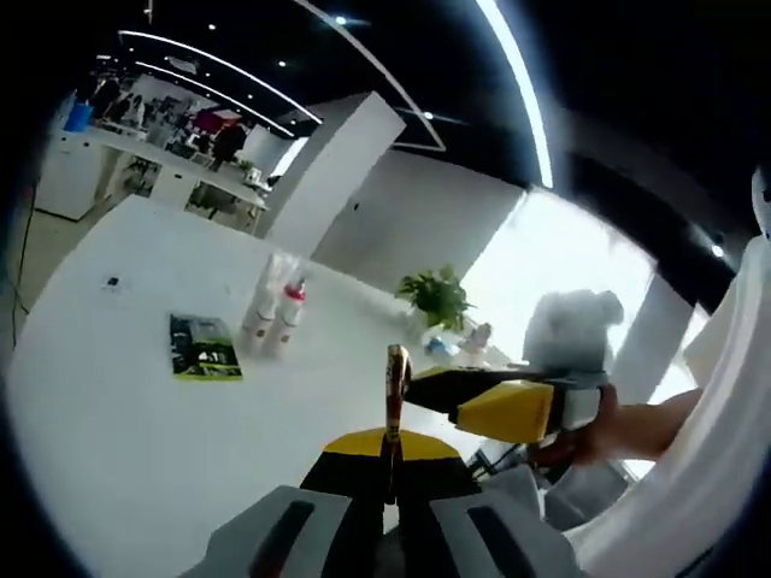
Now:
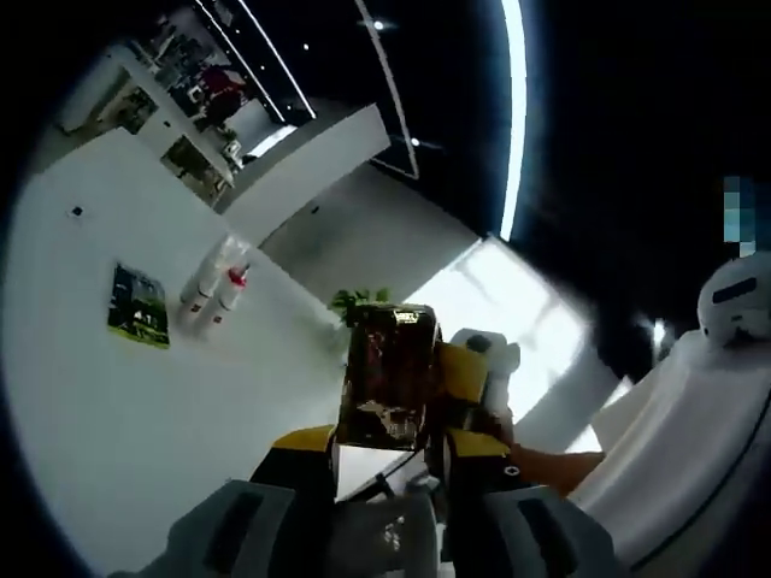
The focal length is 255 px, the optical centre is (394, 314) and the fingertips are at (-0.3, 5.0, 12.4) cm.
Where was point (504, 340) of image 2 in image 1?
[591, 294]
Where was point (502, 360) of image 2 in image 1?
[597, 315]
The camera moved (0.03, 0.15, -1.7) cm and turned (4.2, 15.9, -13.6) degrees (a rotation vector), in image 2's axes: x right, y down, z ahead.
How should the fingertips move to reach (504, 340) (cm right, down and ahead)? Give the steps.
In image 1: (591, 294)
Lens distortion: too large to triangulate
Depth ≈ 24.3 cm
Right of the camera ≈ 11.2 cm
Down from the camera ≈ 2.6 cm
From the fingertips = (right, down, depth) - fingertips = (11.2, 2.6, 24.3) - (-0.3, 5.0, 12.4) = (11.5, -2.4, 11.9) cm
Between the fingers? no
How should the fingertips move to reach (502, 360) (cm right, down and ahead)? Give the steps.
In image 1: (597, 315)
Lens distortion: too large to triangulate
Depth ≈ 23.3 cm
Right of the camera ≈ 10.7 cm
Down from the camera ≈ 4.5 cm
From the fingertips = (right, down, depth) - fingertips = (10.7, 4.5, 23.3) - (-0.3, 5.0, 12.4) = (11.0, -0.5, 10.9) cm
Between the fingers? no
